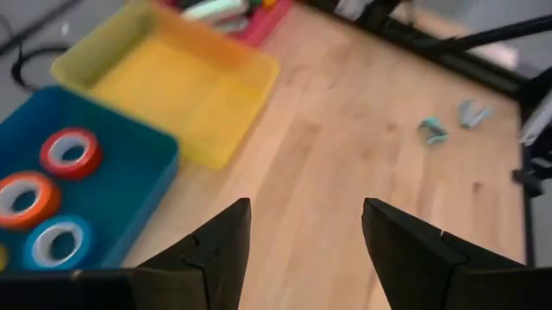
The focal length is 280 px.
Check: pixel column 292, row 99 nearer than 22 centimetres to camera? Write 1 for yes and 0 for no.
0
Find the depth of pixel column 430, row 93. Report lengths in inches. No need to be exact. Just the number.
22
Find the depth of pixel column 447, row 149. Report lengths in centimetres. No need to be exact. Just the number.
50
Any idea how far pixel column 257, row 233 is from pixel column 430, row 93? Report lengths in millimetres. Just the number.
444
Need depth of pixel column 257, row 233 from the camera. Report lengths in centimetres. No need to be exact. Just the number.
37
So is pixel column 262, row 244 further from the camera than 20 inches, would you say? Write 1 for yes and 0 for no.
0
